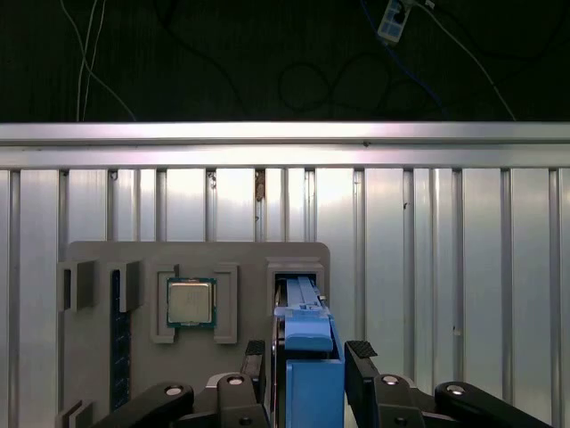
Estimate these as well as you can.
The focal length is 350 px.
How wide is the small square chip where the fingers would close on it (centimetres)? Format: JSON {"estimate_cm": 3.5}
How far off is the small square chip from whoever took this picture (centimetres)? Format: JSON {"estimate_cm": 26.1}
